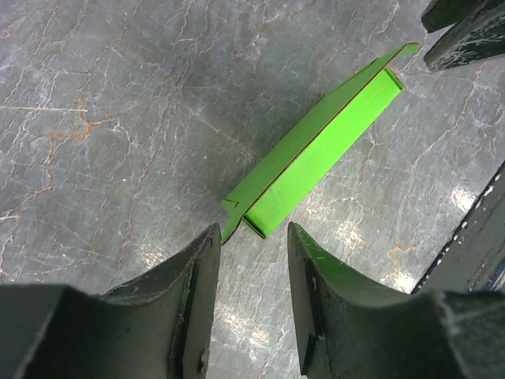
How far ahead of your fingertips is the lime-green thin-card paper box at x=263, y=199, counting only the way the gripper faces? 2.3 cm
